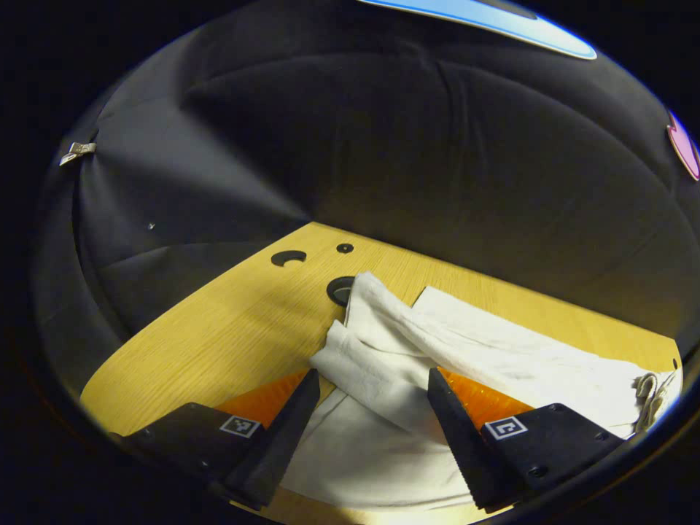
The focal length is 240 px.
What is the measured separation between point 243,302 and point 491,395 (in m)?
0.213

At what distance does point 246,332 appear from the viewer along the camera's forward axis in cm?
17.2

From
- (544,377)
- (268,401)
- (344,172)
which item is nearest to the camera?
(268,401)

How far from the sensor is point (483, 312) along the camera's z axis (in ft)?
0.721

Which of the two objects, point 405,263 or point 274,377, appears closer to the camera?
point 274,377

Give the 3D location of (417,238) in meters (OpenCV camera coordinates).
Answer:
(0.090, -0.038, 0.303)

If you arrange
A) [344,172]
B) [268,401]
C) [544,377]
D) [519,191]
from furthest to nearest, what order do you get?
1. [344,172]
2. [519,191]
3. [544,377]
4. [268,401]

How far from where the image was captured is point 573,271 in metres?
0.204

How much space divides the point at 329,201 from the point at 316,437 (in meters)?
0.309

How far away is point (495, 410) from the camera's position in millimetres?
71

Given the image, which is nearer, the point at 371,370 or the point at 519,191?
the point at 371,370

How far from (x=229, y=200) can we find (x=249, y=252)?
0.360 ft

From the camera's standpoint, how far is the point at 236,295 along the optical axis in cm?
21.0

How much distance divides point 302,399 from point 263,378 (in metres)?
0.050

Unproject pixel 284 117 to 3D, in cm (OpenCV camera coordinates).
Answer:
(-8.8, -20.3, 22.8)

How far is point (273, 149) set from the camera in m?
0.274

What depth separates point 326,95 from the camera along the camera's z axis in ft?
0.624

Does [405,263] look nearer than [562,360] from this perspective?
No

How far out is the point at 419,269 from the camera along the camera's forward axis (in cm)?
29.4

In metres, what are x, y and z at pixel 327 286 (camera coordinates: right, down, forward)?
(-0.024, 0.029, 0.242)

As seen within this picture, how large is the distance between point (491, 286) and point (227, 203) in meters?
0.428

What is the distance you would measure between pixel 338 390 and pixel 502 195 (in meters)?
0.254

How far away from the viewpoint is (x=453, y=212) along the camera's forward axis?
0.246 metres
